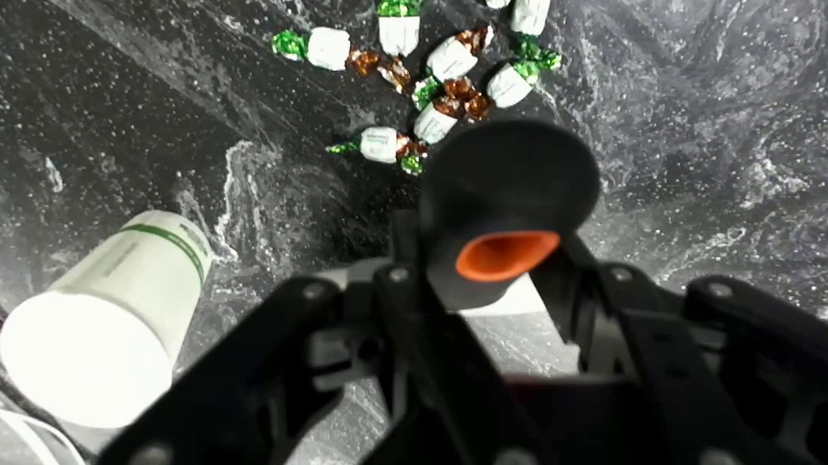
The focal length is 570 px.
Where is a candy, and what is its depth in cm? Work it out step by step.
Position in the image: (399, 36)
Endpoints: (377, 12), (419, 12)
Size in pixels = 419 − 377 = 42 px
Actual size ≈ 2.2 cm
Depth = focal length × actual size / size in pixels = 570 × 2.2 / 42 = 29.9 cm
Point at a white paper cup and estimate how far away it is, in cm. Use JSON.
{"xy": [107, 324], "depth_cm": 28.0}
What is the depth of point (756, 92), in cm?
31.8
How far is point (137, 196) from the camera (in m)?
0.368
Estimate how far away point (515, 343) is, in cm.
40.0
